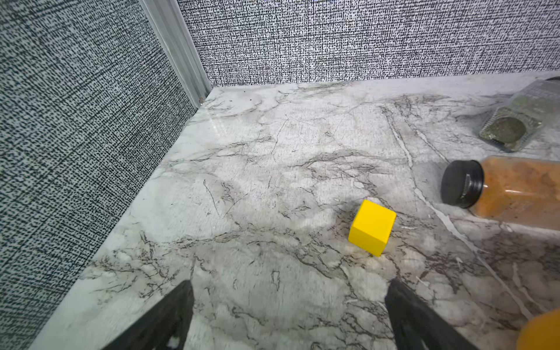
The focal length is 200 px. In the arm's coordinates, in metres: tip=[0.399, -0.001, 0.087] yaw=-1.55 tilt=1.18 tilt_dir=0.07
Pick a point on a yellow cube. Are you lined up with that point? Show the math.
Yellow cube: pixel (374, 220)
Spot straight below the gripper: (296, 316)
Gap right in the image ≈ 0.069 m
Gap up in the image ≈ 0.059 m
Image right, in the arm's axes = (cos(yaw), sin(yaw)) = (cos(-1.55), sin(-1.55)) = (0.021, -1.000)
Image up, in the arm's axes = (-sin(yaw), cos(yaw)) = (1.000, 0.021)
Move = gap right × image right + gap up × image up = 0.069 × (0.021, -1.000) + 0.059 × (1.000, 0.021) = (0.060, -0.068) m
Target = tip + move = (0.399, -0.001) + (0.060, -0.068) = (0.459, -0.069) m
Length of the move = √(0.060² + (-0.068)²) = 0.091 m
Lined up (within 0.02 m)? 0.091 ≥ 0.02, so no
